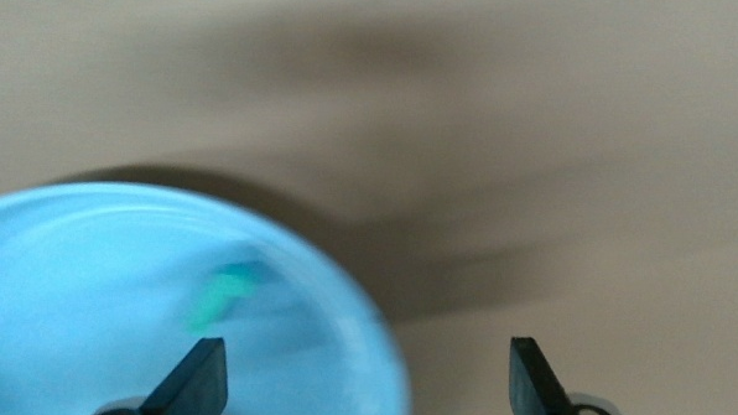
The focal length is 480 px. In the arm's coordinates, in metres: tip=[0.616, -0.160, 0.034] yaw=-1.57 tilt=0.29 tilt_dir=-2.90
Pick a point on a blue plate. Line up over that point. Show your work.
Blue plate: pixel (125, 297)
Going straight down, the gripper lands at: (369, 323)
Error right in the image ≈ -0.096 m
Error up in the image ≈ 0.003 m
Image right, in the arm's axes = (cos(yaw), sin(yaw)) = (cos(-1.57), sin(-1.57)) = (0.001, -1.000)
Image up, in the arm's axes = (-sin(yaw), cos(yaw)) = (1.000, 0.001)
Move = error right × image right + error up × image up = -0.096 × (0.001, -1.000) + 0.003 × (1.000, 0.001) = (0.003, 0.096) m
New position = tip + move = (0.616, -0.160) + (0.003, 0.096) = (0.619, -0.064) m
Length of the move = √(0.003² + 0.096²) = 0.096 m
Lined up before moving (within 0.02 m)? 0.096 ≥ 0.02, so no
